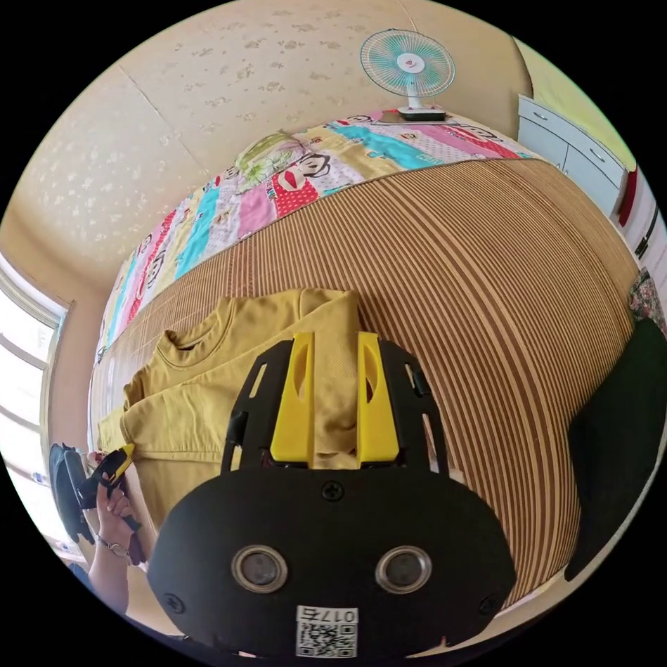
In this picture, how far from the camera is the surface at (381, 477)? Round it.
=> 5 cm
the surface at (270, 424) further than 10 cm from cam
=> Nope
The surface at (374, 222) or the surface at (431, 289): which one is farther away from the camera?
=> The surface at (374, 222)
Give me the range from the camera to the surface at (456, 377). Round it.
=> 20 cm
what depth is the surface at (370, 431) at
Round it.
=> 7 cm
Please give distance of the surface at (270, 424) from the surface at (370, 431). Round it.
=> 4 cm
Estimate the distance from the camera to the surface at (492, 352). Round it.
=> 19 cm
